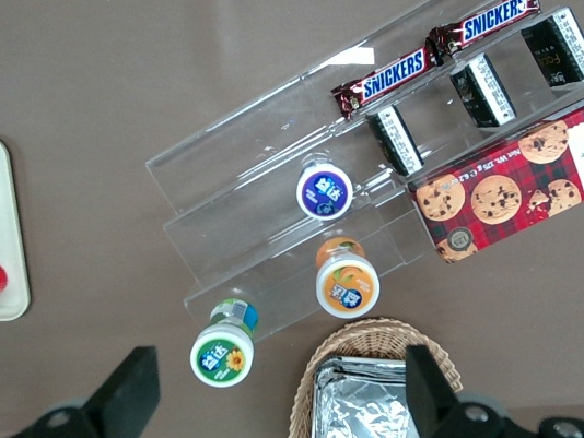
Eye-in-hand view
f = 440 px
> Need depth of the surface at 119,115 from the camera.
Around 22.4 inches
> Need depth of the surface at 212,86 from the camera.
Around 21.9 inches
> Need depth of the surface at 237,98 from the camera.
Around 21.9 inches
